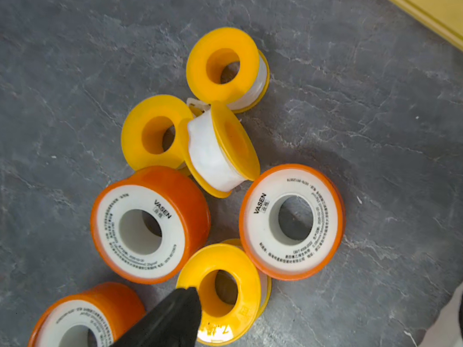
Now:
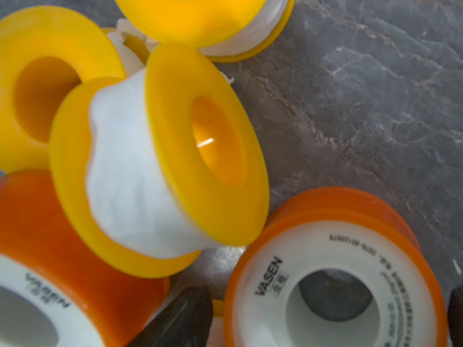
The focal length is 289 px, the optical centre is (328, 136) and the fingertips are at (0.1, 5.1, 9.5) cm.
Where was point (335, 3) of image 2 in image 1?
[287, 80]
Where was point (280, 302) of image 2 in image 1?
[266, 215]
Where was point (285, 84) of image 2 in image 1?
[266, 119]
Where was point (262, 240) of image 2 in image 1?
[255, 185]
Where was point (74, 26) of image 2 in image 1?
[170, 100]
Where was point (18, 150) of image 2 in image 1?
[143, 158]
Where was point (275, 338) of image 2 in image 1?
[264, 234]
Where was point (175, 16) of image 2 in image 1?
[215, 92]
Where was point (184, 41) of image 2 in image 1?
[220, 100]
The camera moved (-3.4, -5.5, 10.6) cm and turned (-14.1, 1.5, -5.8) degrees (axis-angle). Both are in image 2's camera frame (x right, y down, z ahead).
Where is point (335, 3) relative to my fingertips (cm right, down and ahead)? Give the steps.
Same point in image 1: (287, 80)
Lens distortion: small
Without the rotation = (287, 80) rotated by (14.1, -1.5, 5.8) degrees = (286, -4)
Disparity in x = 286 − 335 = -49 px
Pixels from centre = 286 − 328 = -42 px
Depth = (focal length × move right − pixels from centre × move ahead) / disparity = (289 × (-3.4) − (-42) × 10.6) / (-49) = (-982.6 − (-445.2)) / (-49) = -537.4 / (-49) = 11.0 cm
Right of the camera ≈ 0.2 cm
Down from the camera ≈ -4.7 cm
From the fingertips = (right, down, depth) − fingertips = (0.2, -4.7, 11.0) − (0.1, 5.1, 9.5) = (0.1, -9.8, 1.5) cm
Between the fingers? no
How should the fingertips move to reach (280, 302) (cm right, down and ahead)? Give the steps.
Same point in image 1: (266, 215)
Lens distortion: small
Without the rotation = (266, 215) rotated by (14.1, -1.5, 5.8) degrees = (256, 136)
Disparity in y = 136 − 302 = -166 px
Pixels from centre = 136 − 136 = 0 px
Depth = (focal length × move down − pixels from centre × move ahead) / disparity = (289 × (-5.5) − 0 × 10.6) / (-166) = (-1589.5 − 0) / (-166) = -1589.5 / (-166) = 9.6 cm
Right of the camera ≈ -1.6 cm
Down from the camera ≈ 5.1 cm
From the fingertips = (right, down, depth) − fingertips = (-1.6, 5.1, 9.6) − (0.1, 5.1, 9.5) = (-1.7, 0.0, 0.1) cm
Between the fingers? yes
